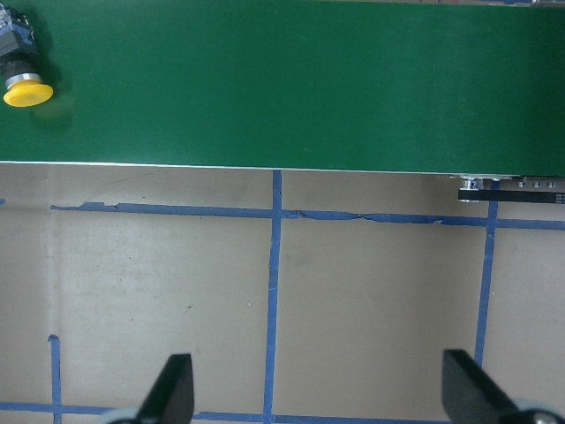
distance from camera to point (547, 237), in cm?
Looks like 45.3 cm.
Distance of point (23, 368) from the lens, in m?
0.474 m.
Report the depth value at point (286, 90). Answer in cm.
Maybe 36.7 cm.
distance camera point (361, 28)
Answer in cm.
The depth is 36.2 cm.
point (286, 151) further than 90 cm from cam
No
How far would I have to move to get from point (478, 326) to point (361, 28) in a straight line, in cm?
The distance is about 34.6 cm.
